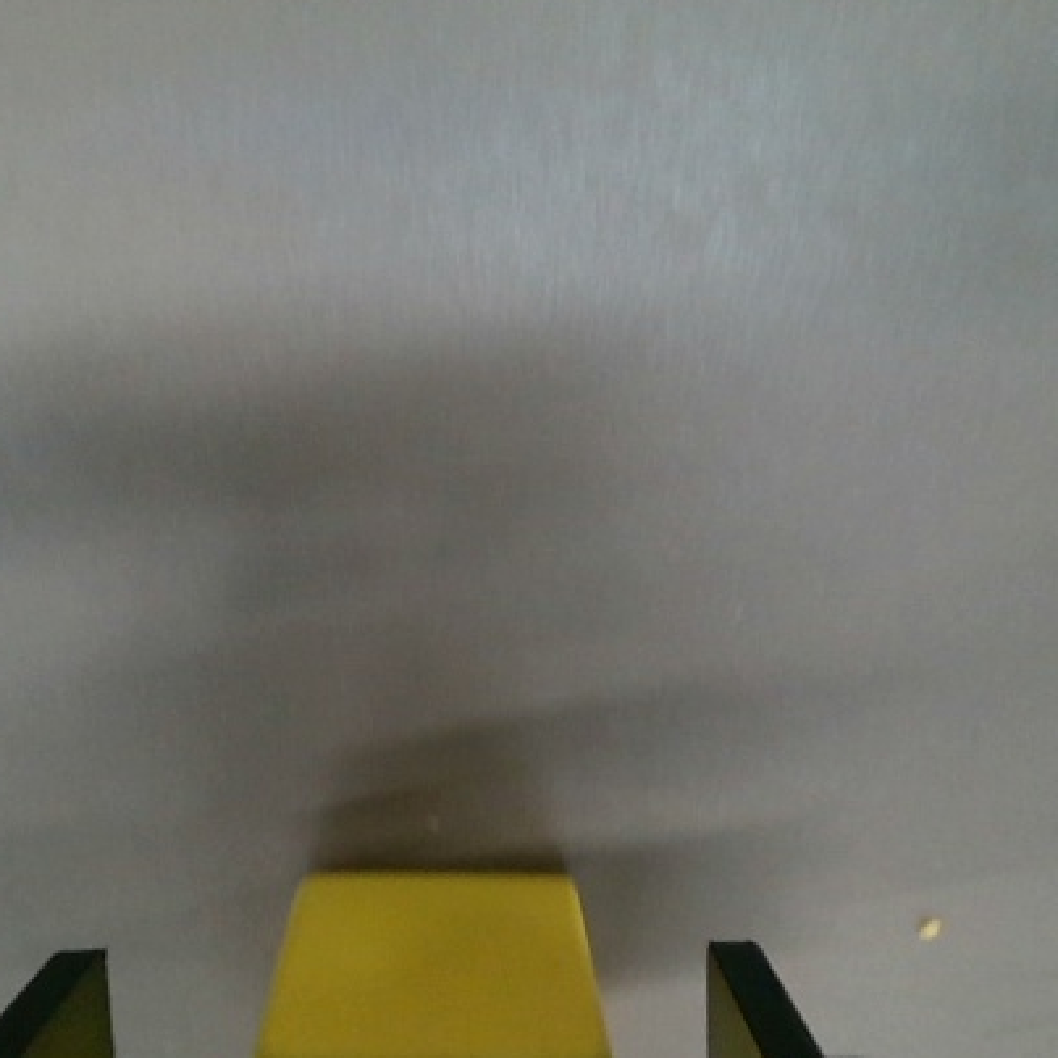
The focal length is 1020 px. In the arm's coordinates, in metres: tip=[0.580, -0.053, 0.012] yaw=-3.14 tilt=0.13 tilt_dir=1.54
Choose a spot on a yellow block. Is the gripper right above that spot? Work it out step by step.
Yellow block: at (431, 1043)
Where the gripper would land: (409, 964)
Error right in the picture ≈ 0.005 m
Error up in the picture ≈ 0.002 m
Picture right, in the arm's axes = (cos(yaw), sin(yaw)) = (cos(-3.14), sin(-3.14)) = (-1.000, -0.002)
Picture up, in the arm's axes = (-sin(yaw), cos(yaw)) = (0.002, -1.000)
Move = error right × picture right + error up × picture up = 0.005 × (-1.000, -0.002) + 0.002 × (0.002, -1.000) = (-0.005, -0.002) m
Target = tip + move = (0.580, -0.053) + (-0.005, -0.002) = (0.575, -0.055) m
Length of the move = √((-0.005)² + (-0.002)²) = 0.005 m
Lined up (within 0.02 m)? 0.005 < 0.02, so yes
